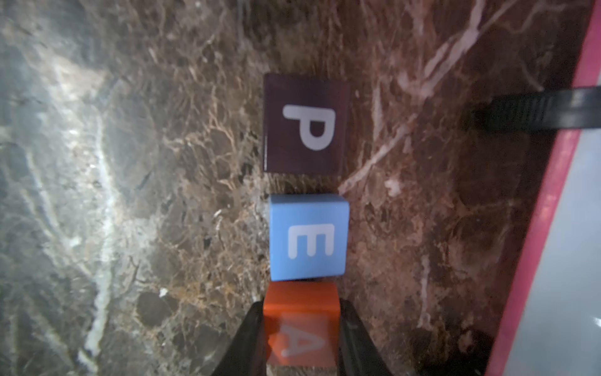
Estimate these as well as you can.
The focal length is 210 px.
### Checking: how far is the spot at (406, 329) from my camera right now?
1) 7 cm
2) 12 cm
2)

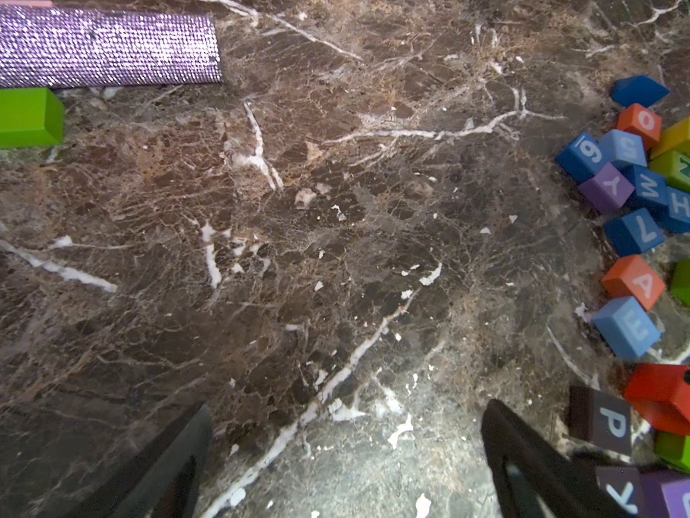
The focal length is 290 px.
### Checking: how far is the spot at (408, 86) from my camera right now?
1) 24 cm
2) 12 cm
1)

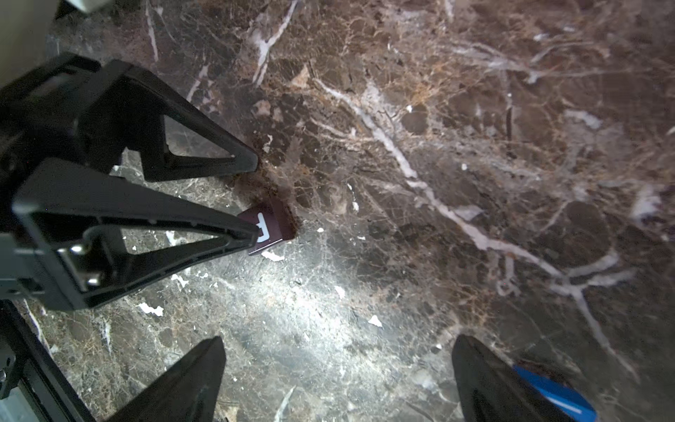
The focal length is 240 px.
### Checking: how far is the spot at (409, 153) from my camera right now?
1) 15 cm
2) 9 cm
1)

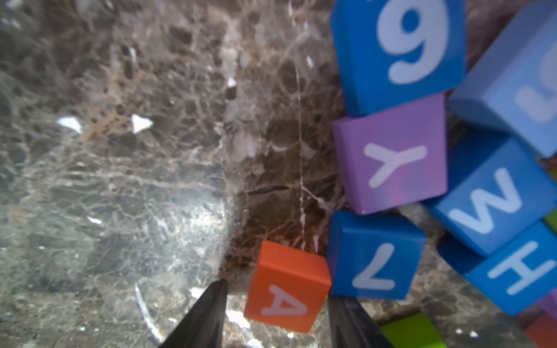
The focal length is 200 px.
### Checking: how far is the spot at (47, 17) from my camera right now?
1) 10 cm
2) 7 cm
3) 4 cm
2)

